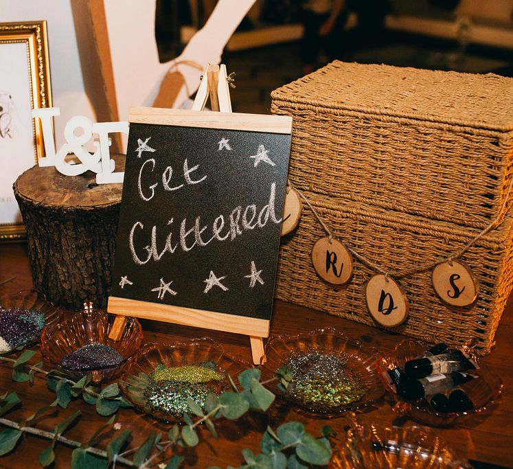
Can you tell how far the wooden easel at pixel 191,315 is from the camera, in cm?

Around 109.4 cm.

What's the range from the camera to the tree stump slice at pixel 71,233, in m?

1.171 m.

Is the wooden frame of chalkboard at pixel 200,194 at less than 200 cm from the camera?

yes

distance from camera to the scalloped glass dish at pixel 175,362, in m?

I'd say 1.124 m.

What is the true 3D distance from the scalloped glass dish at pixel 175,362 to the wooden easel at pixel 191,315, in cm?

About 7.4 cm apart.

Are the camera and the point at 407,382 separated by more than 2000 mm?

no

